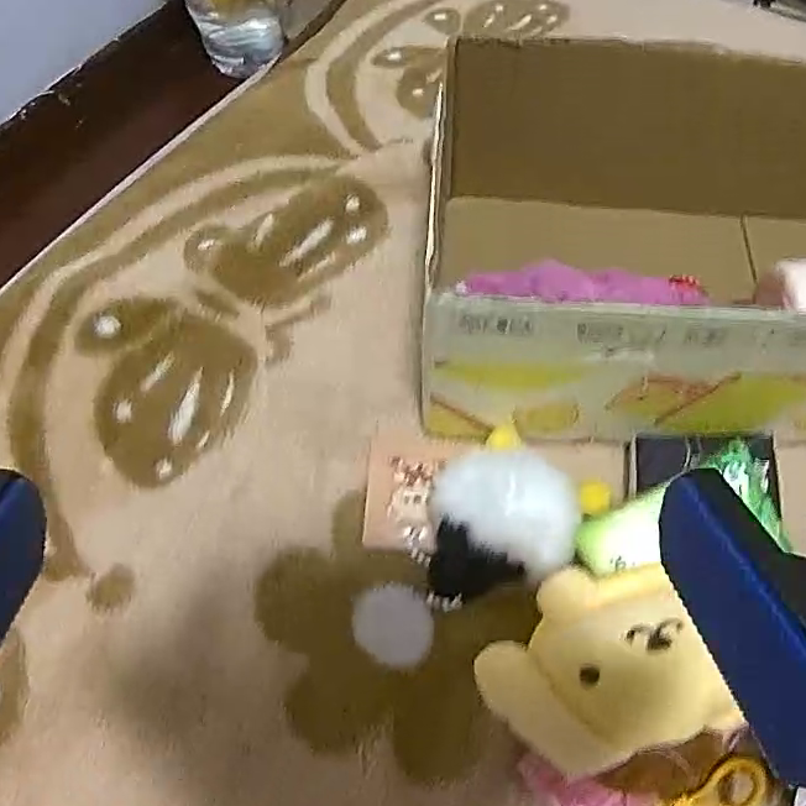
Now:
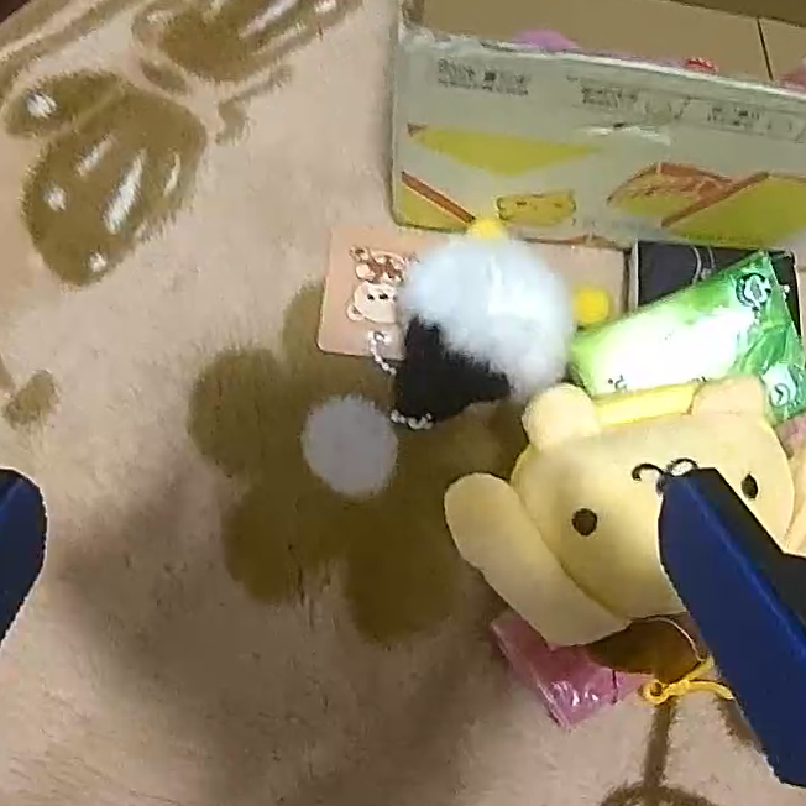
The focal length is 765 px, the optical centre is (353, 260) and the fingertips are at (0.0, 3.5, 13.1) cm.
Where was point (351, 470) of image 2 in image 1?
[394, 645]
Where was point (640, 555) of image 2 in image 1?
[637, 701]
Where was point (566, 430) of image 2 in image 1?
[574, 604]
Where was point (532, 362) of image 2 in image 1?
[543, 554]
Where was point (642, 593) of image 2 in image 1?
[641, 731]
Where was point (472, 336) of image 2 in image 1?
[493, 534]
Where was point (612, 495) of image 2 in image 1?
[612, 654]
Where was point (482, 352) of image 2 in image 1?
[501, 547]
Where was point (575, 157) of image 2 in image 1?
[576, 377]
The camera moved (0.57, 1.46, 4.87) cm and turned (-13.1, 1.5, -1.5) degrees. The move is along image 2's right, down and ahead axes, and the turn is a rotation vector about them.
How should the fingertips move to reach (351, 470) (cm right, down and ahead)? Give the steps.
In image 1: (394, 645)
Lens distortion: too large to triangulate
Depth by eye ≈ 23.9 cm
Right of the camera ≈ 0.0 cm
Down from the camera ≈ 6.7 cm
From the fingertips = (right, down, depth) - fingertips = (0.0, 6.7, 23.9) - (0.0, 3.5, 13.1) = (0.0, 3.2, 10.8) cm
Would the fingertips close on that exact spot? no
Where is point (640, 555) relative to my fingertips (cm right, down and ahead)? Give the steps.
In image 1: (637, 701)
Lens distortion: too large to triangulate
Depth by eye ≈ 16.9 cm
Right of the camera ≈ 7.1 cm
Down from the camera ≈ 7.3 cm
From the fingertips = (right, down, depth) - fingertips = (7.1, 7.3, 16.9) - (0.0, 3.5, 13.1) = (7.1, 3.8, 3.8) cm
Would the fingertips close on that exact spot? no
